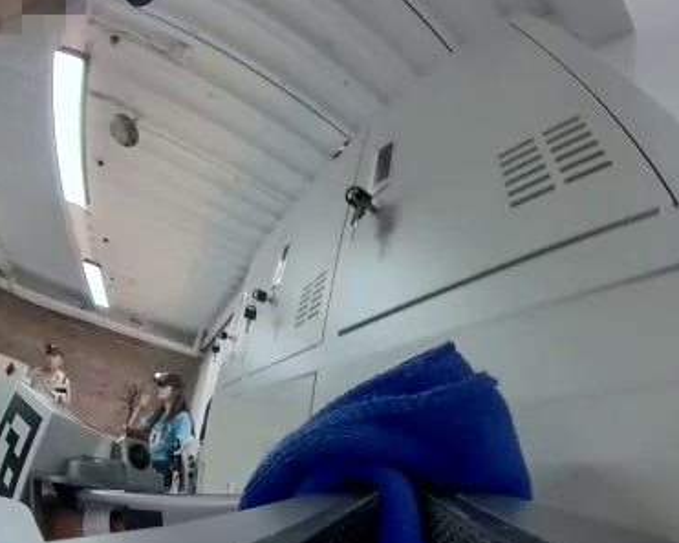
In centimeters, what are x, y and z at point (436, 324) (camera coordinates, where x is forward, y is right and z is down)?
(16.3, 6.0, 3.2)

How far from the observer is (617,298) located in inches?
3.19

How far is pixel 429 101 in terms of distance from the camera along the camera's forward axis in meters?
0.350

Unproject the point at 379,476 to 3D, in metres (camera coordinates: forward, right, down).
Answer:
(0.080, 0.012, 0.072)

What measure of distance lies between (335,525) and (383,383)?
2.01 inches

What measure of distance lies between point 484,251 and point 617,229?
0.077 m

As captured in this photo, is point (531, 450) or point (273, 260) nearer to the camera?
point (531, 450)

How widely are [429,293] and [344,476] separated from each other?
0.429ft

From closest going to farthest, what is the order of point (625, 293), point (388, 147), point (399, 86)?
point (625, 293), point (388, 147), point (399, 86)

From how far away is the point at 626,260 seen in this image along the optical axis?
8.4 cm

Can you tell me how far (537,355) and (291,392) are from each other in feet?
0.850

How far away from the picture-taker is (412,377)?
9.1 cm

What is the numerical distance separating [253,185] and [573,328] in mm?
2226

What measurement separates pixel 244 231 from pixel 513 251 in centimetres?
256.6

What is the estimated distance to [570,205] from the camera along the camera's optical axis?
0.121 m

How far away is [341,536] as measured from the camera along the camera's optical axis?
58mm

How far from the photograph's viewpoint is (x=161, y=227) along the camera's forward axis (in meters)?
2.549

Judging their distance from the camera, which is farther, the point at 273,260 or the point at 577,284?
the point at 273,260

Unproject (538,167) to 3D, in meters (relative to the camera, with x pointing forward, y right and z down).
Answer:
(0.151, 0.123, -0.075)

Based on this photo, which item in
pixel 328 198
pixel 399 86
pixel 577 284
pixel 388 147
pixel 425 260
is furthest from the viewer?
pixel 399 86

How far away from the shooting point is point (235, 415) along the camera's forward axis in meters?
0.446

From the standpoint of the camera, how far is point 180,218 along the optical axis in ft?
7.978

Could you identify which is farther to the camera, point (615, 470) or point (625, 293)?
point (625, 293)
